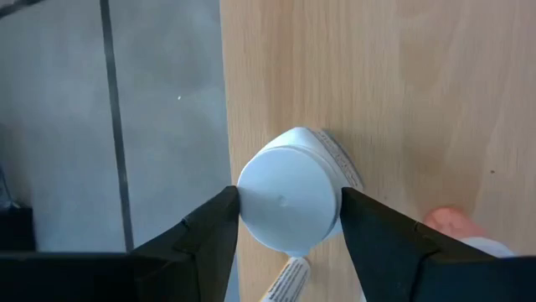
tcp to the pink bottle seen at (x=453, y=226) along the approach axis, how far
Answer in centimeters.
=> 2.6 centimeters
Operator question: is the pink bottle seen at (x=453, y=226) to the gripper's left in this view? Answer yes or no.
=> no
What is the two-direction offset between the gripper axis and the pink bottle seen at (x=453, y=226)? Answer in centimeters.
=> 8.8 centimeters to the right / 3.1 centimeters down
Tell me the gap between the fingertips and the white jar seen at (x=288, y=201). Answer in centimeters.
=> 1.5 centimeters
